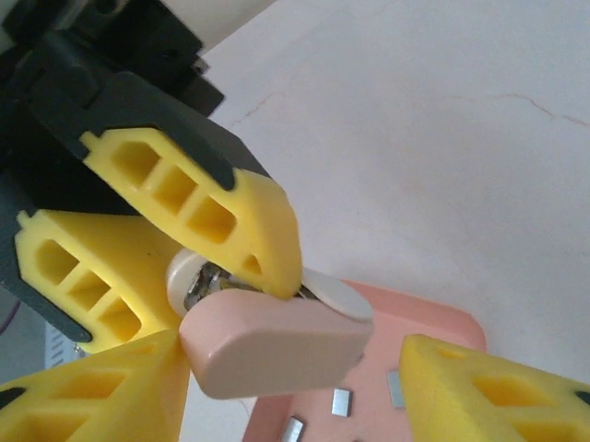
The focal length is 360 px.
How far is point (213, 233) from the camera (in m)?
0.096
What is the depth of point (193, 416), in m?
0.303
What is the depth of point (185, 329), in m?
0.085
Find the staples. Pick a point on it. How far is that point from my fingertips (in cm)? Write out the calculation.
Where the fingertips would meet: at (298, 350), depth ≈ 9.4 cm
Staples: at (341, 402), depth ≈ 25.5 cm
Forward = object depth - fingertip depth = 25.5 - 9.4 = 16.1 cm
Right of the fingertips ≈ 3.3 cm
Down from the fingertips ≈ 9.5 cm
Distance = √(forward² + right² + down²) = √(16.1² + 3.3² + 9.5²) = 19.0 cm
